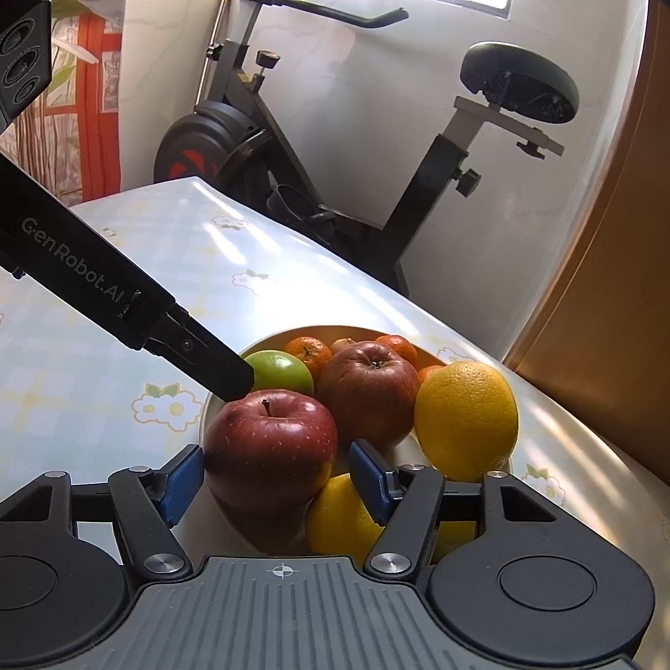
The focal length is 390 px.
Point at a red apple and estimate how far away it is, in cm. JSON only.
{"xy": [268, 447], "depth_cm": 13.9}
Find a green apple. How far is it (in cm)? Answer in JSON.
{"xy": [277, 368], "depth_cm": 21.9}
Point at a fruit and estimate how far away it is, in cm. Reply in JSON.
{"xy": [466, 419], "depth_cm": 16.7}
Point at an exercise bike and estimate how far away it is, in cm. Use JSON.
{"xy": [231, 143], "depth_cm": 84.0}
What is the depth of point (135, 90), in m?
0.926
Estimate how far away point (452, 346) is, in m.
0.343
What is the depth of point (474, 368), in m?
0.178
